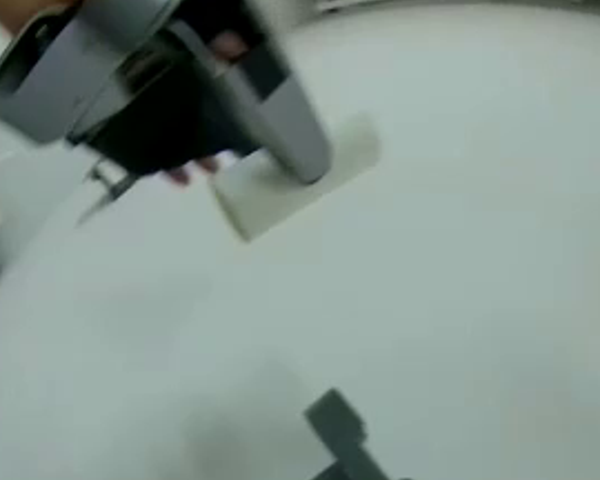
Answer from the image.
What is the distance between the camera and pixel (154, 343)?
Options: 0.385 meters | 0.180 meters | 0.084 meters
0.385 meters
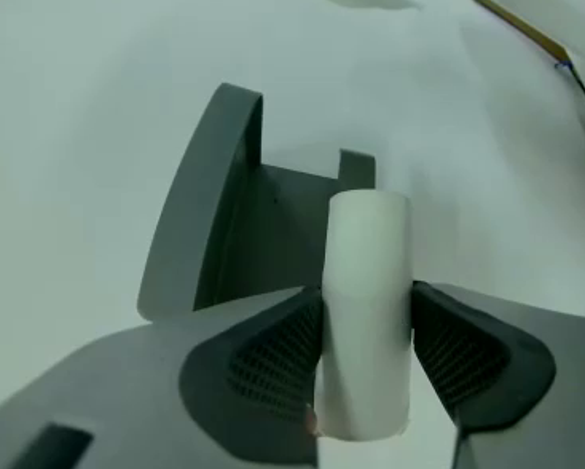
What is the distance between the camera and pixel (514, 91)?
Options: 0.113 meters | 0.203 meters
0.203 meters
